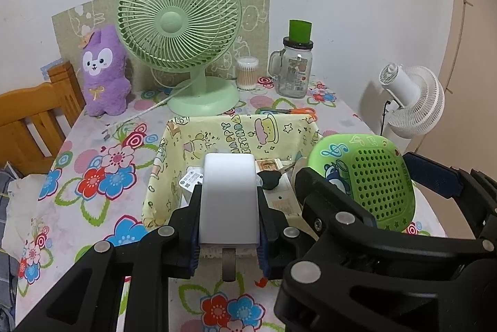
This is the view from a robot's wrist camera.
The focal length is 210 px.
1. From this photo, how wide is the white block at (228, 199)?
~2.5 centimeters
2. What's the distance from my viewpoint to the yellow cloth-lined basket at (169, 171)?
~23.8 centimeters
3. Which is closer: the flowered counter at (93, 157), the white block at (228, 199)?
The white block
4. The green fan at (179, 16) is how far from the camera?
~27.6 centimeters
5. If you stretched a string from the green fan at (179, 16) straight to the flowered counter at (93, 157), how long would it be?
~30.8 centimeters
